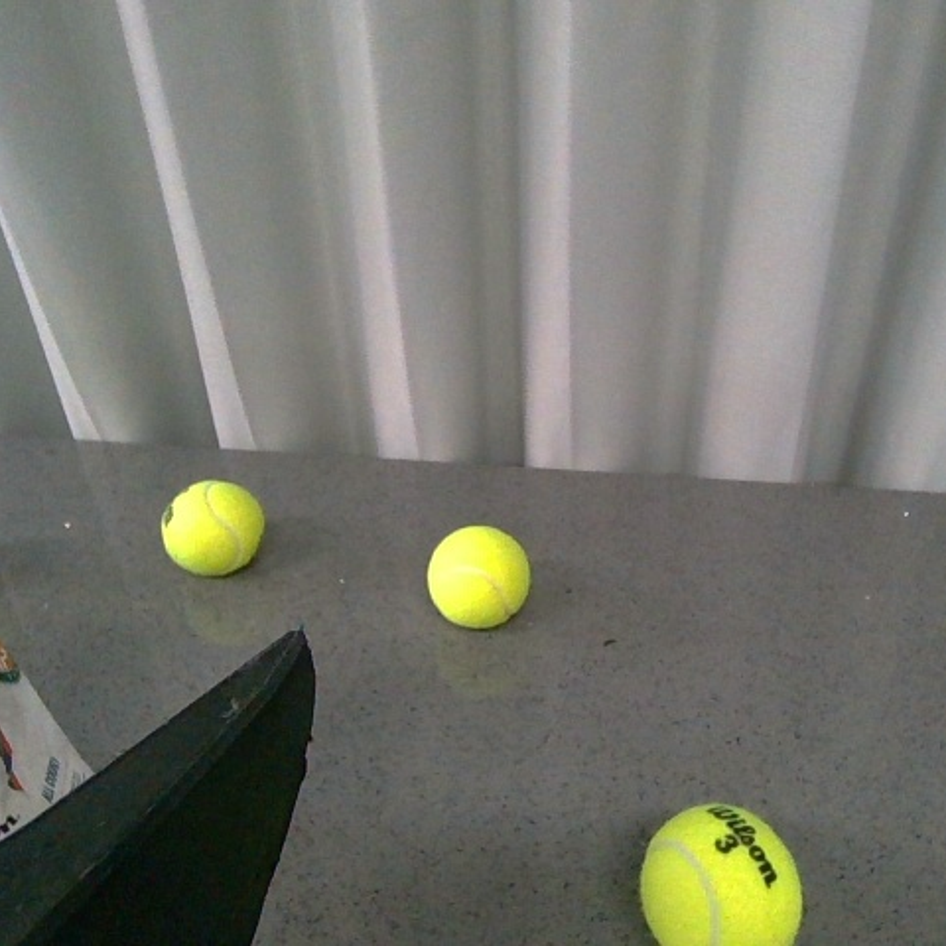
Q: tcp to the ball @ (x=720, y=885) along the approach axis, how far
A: 0.112 meters
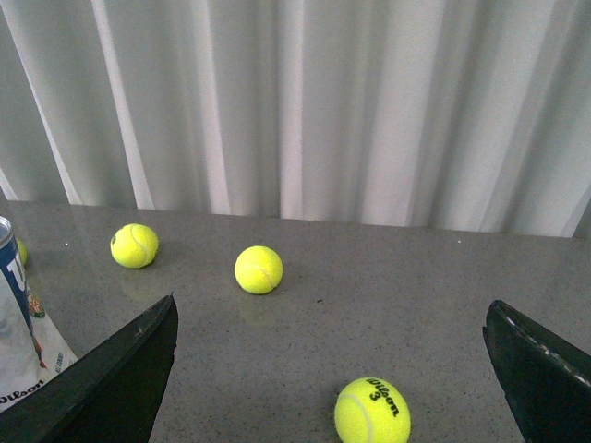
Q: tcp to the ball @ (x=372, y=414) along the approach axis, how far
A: 0.112 meters
